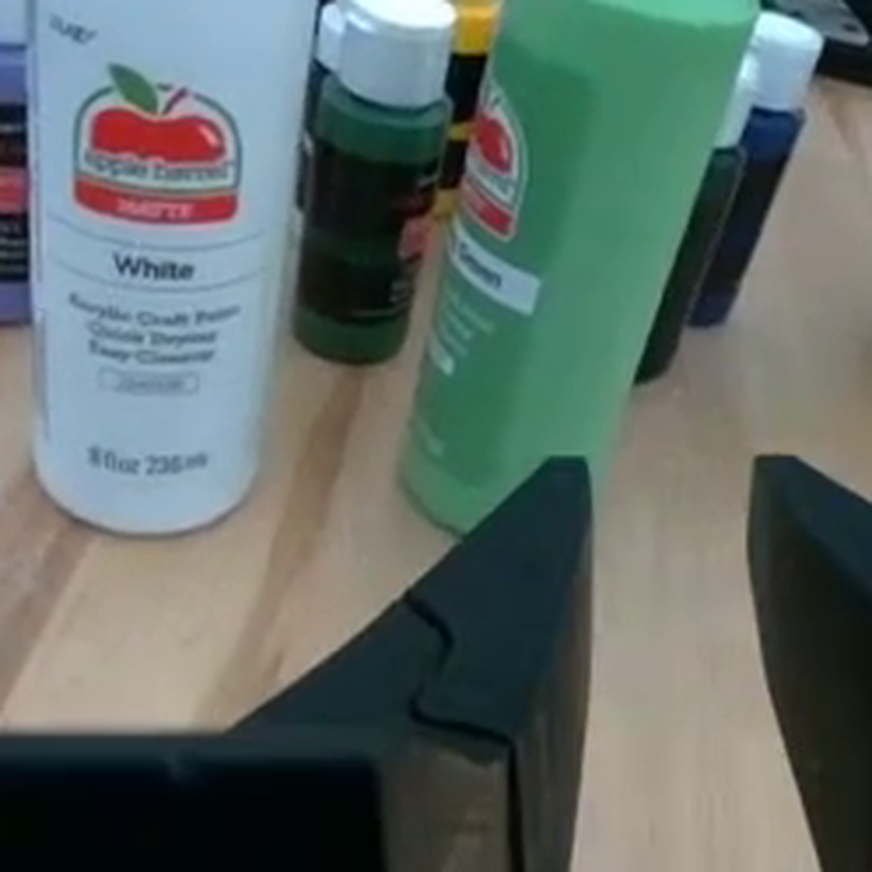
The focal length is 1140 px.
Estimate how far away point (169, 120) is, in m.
0.192
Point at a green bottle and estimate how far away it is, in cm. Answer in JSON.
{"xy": [625, 36], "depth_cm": 20.2}
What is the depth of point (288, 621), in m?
0.240
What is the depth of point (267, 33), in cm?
19.1
